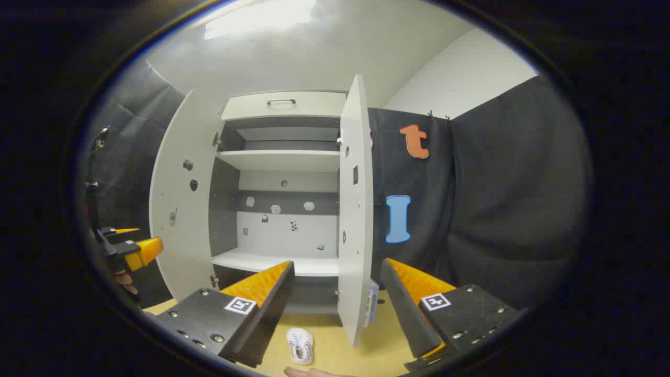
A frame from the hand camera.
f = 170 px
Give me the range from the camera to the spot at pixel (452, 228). 91.0 centimeters
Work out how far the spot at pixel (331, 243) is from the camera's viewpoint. 79.4 centimeters
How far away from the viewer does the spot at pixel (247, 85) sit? 164.1 centimeters
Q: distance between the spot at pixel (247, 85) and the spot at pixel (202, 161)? 218.4 centimeters
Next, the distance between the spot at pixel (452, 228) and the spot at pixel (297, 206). 100.6 centimeters
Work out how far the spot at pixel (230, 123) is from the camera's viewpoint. 54.5 centimeters
